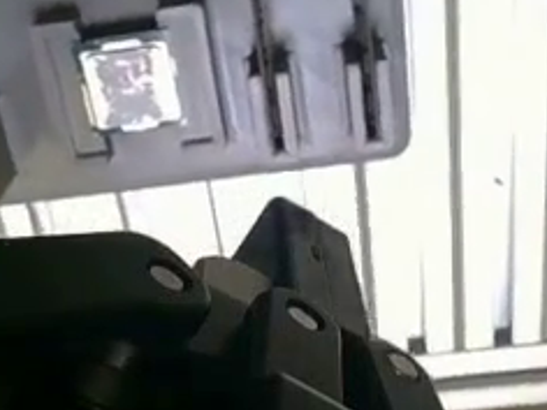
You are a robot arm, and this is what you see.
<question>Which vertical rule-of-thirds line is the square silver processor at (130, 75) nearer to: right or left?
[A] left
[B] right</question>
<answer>A</answer>
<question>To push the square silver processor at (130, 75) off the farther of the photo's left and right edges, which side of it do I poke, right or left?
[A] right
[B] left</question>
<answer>B</answer>
